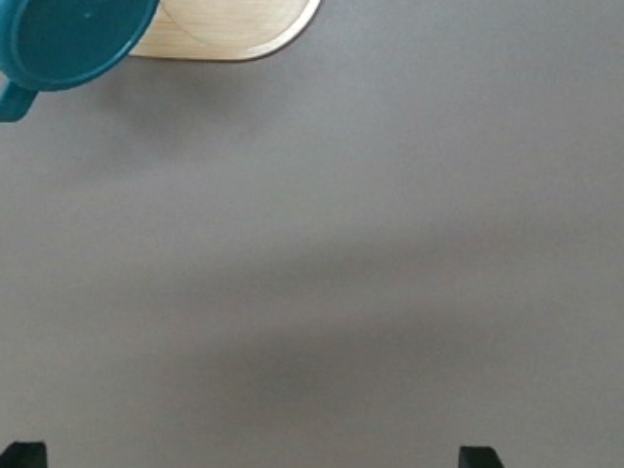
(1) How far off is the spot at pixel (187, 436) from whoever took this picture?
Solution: 0.56 m
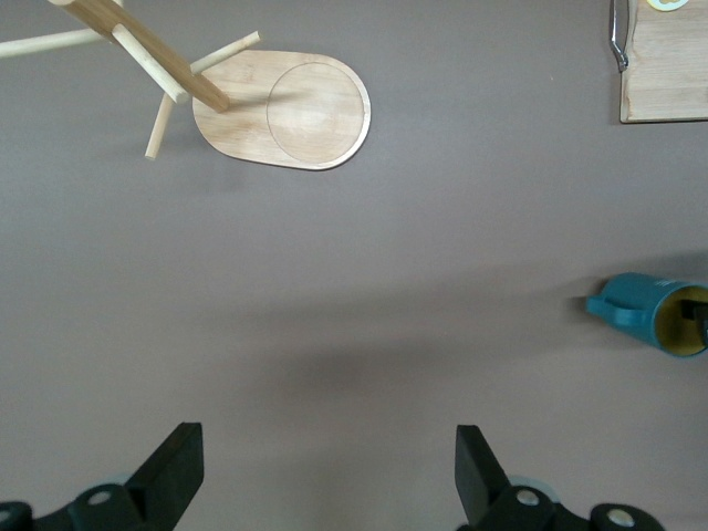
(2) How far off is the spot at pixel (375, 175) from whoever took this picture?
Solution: 0.54 m
